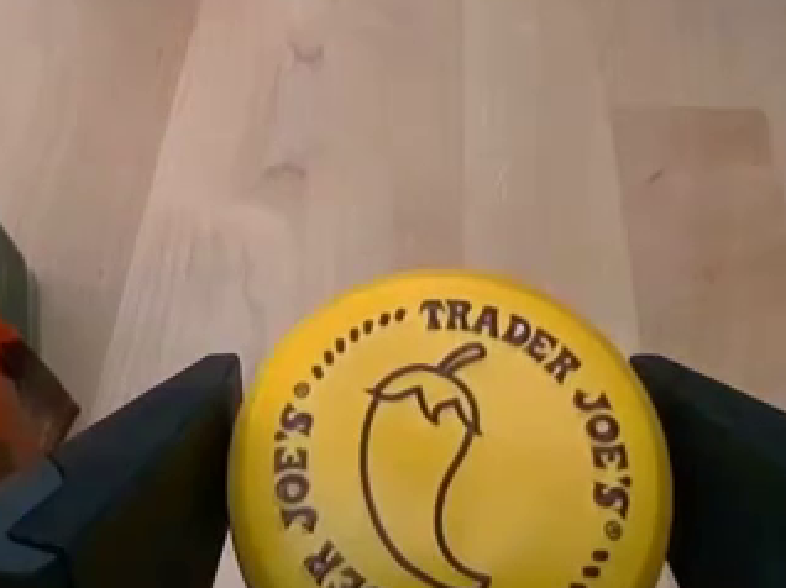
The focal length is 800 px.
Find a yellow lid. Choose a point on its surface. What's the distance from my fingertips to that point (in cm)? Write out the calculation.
Where the fingertips would meet: pixel (434, 403), depth ~ 11.0 cm
Yellow lid: pixel (448, 478), depth ~ 8.4 cm
Ahead = object depth - fingertip depth = 8.4 - 11.0 = -2.6 cm
Right of the fingertips ~ -0.1 cm
Down from the fingertips ~ 0.4 cm
Total distance = sqrt(ahead**2 + right**2 + down**2) = sqrt((-2.6)**2 + (-0.1)**2 + 0.4**2) = 2.6 cm
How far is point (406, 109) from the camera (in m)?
0.257
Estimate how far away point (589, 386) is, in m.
0.088
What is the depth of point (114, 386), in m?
0.209
